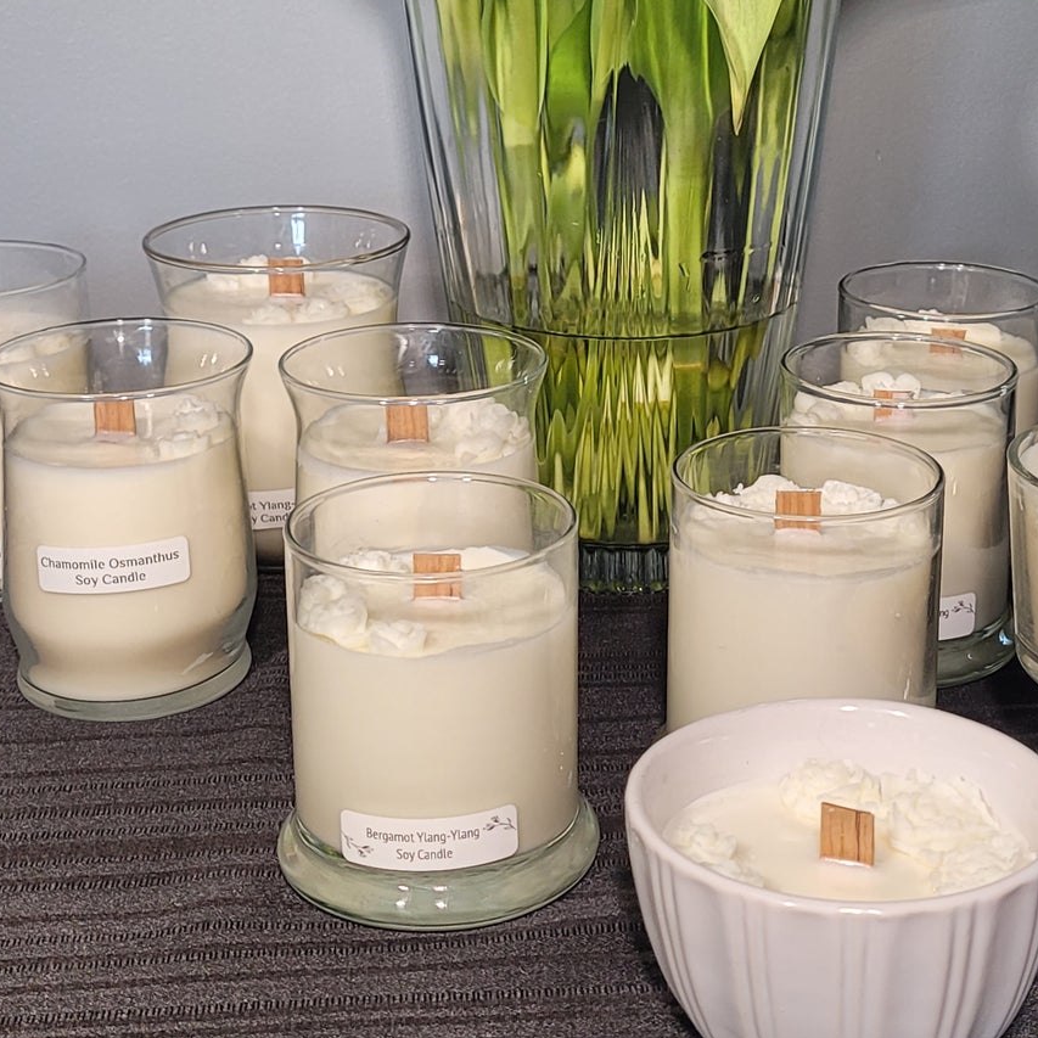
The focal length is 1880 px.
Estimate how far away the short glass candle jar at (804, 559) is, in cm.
75.4
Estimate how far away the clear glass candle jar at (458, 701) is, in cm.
69.6
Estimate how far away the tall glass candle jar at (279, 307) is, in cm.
98.1
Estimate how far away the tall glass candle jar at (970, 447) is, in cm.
88.1
